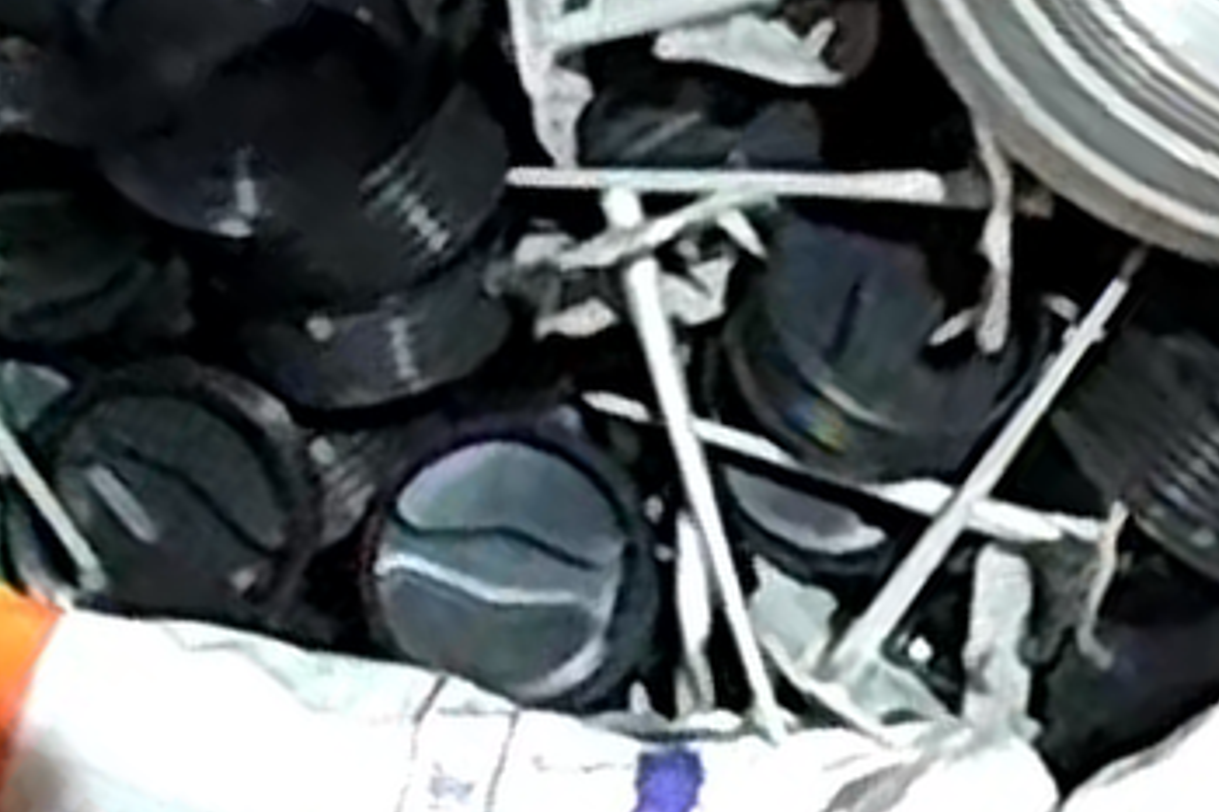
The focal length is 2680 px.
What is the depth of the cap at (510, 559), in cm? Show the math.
Edges: (358, 561), (660, 561)
Real size ≈ 7.1 cm
Size in pixels = 660 − 358 = 302 px
Depth = focal length × real size / size in pixels = 2680 × 7.1 / 302 = 63.0 cm
